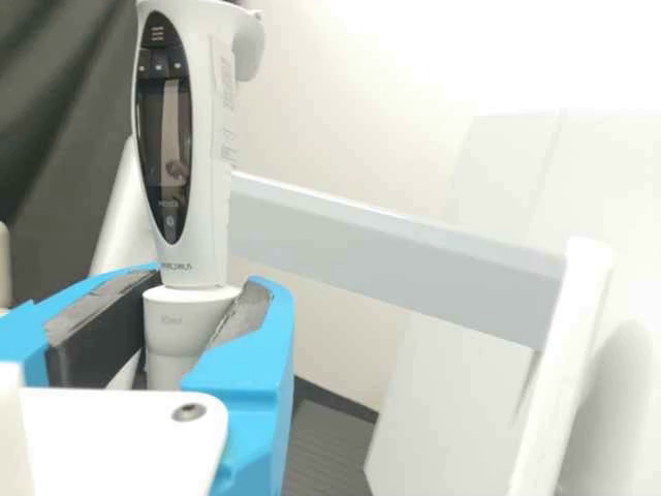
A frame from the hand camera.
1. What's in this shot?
A gripper with blue fingers and dark pads is around the lower part of a white handheld electronic device with a dark display, with a pale rack-like frame behind it.
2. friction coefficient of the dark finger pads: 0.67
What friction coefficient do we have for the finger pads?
The finger pads' friction coefficient is 0.67.
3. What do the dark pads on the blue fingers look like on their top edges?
They look rough and uneven, with grey scuffed edges.
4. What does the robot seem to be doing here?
Gripping an electronic pipette
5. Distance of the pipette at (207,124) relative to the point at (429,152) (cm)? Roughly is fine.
94 cm
